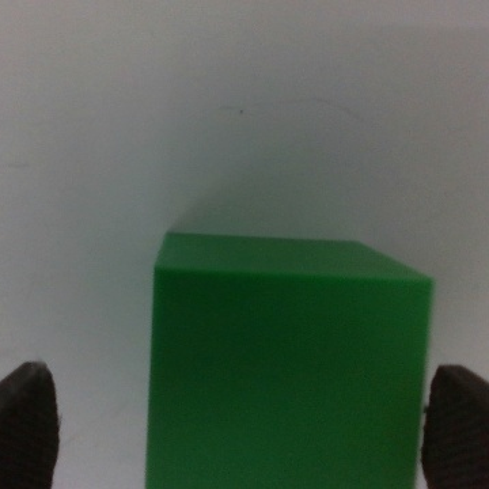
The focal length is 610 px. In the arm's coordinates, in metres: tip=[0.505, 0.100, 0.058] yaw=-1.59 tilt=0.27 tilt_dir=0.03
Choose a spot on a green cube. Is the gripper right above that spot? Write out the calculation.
Green cube: pixel (290, 360)
Where the gripper would land: (242, 406)
Error right in the image ≈ 0.009 m
Error up in the image ≈ 0.011 m
Image right, in the arm's axes = (cos(yaw), sin(yaw)) = (cos(-1.59), sin(-1.59)) = (-0.019, -1.000)
Image up, in the arm's axes = (-sin(yaw), cos(yaw)) = (1.000, -0.019)
Move = error right * image right + error up * image up = 0.009 * (-0.019, -1.000) + 0.011 * (1.000, -0.019) = (0.011, -0.009) m
Goal = tip + move = (0.505, 0.100) + (0.011, -0.009) = (0.516, 0.091) m
Distance to move = sqrt(0.011^2 + (-0.009)^2) = 0.014 m
Lined up (within 0.02 m)? 0.014 < 0.02, so yes
